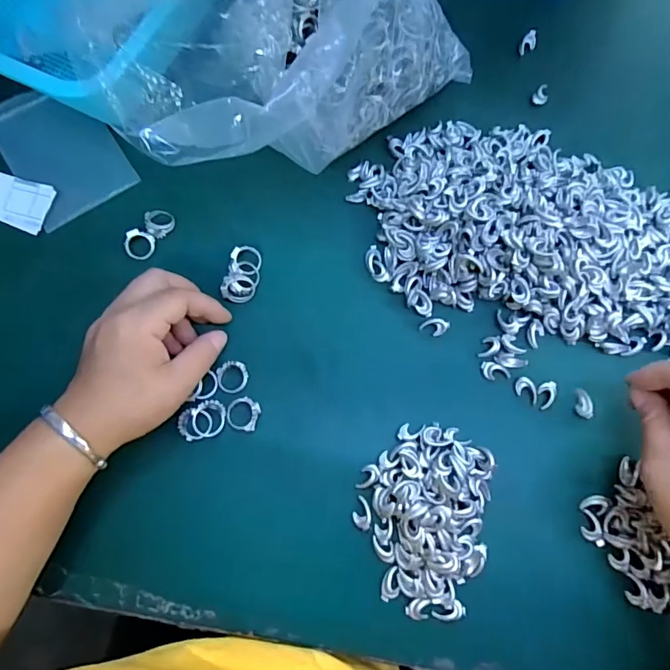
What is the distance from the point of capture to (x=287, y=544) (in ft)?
1.032

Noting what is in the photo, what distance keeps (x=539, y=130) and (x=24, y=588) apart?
1.551 feet

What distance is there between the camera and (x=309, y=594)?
30.5 centimetres

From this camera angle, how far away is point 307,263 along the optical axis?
0.361 m

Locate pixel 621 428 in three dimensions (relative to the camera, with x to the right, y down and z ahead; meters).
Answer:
(0.197, 0.064, 0.329)

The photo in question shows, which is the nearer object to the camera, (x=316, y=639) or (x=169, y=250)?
(x=316, y=639)

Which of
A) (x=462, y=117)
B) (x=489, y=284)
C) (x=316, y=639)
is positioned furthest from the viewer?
(x=462, y=117)

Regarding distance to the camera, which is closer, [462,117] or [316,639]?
[316,639]

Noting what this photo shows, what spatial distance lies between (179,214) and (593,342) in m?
0.319

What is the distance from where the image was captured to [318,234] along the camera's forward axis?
1.203 feet

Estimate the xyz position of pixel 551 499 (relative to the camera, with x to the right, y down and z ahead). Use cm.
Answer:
(14.3, 10.9, 31.7)

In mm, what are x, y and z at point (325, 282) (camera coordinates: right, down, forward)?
(-7, -39, 359)

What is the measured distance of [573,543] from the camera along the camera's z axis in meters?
0.311

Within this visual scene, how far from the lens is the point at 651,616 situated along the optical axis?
0.300 meters

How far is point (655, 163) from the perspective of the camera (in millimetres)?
383

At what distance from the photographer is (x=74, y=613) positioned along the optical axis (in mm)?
422

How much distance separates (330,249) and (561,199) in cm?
17.0

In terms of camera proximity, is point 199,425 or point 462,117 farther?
point 462,117

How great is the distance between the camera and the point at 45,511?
27.8 centimetres

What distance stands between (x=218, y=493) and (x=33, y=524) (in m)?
0.106

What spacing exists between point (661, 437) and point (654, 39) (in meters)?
0.363

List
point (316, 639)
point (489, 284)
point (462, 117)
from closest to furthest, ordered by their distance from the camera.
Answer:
point (316, 639) < point (489, 284) < point (462, 117)

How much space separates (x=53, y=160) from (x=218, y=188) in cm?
12.8
